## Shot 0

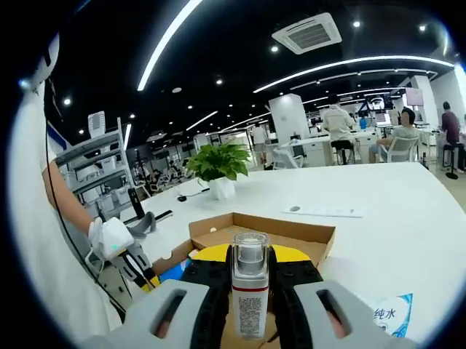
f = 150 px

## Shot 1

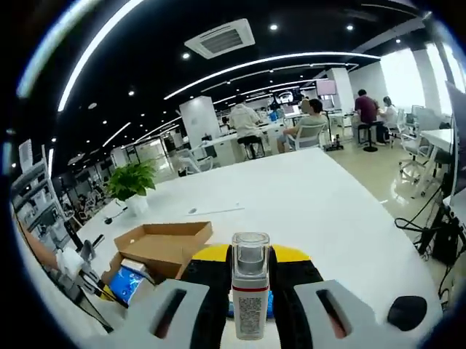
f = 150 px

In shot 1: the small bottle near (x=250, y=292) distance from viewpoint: 0.09 m
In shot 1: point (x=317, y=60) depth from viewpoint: 3.46 m
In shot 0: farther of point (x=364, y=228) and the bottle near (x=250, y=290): point (x=364, y=228)
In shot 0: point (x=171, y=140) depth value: 5.29 m
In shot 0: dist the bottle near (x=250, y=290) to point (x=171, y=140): 6.11 m
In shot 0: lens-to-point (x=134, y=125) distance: 3.92 m
